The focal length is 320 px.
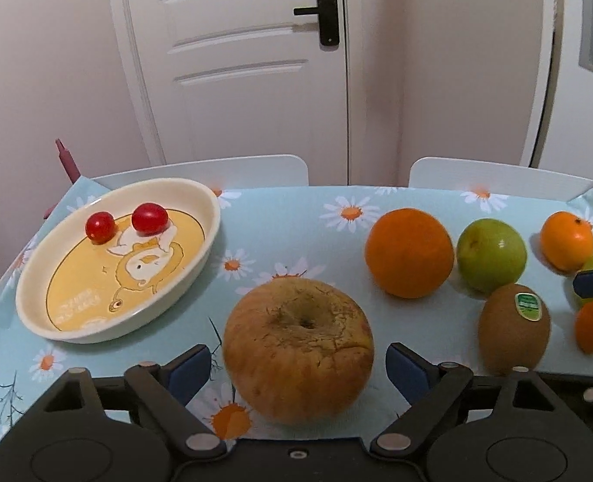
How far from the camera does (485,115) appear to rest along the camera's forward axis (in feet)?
1.463

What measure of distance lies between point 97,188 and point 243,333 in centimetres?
31.6

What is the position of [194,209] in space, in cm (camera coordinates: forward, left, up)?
(29.3, 9.5, 3.0)

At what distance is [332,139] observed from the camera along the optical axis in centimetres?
118.2

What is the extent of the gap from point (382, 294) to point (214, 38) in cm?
111.6

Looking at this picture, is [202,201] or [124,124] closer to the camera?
[202,201]

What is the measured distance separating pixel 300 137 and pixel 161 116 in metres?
0.561

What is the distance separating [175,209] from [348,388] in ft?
0.838

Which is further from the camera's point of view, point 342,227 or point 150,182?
point 150,182

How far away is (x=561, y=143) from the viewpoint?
12.67 inches

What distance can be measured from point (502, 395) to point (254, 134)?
4.038 feet

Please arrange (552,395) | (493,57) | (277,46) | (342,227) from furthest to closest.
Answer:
(277,46), (493,57), (342,227), (552,395)

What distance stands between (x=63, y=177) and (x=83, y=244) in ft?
2.310

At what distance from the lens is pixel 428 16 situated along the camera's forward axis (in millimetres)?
621

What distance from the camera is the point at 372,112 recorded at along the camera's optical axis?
1.099 m

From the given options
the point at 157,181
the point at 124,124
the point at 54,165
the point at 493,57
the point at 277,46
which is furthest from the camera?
the point at 124,124

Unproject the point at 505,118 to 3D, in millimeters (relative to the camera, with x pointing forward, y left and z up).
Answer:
(380, -304, 189)

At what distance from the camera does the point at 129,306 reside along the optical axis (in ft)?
0.711

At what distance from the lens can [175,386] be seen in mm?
104

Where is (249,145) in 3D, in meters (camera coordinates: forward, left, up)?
(1.229, 0.184, 0.375)

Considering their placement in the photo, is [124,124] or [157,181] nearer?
[157,181]

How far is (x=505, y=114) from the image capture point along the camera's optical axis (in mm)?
379

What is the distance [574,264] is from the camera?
199mm
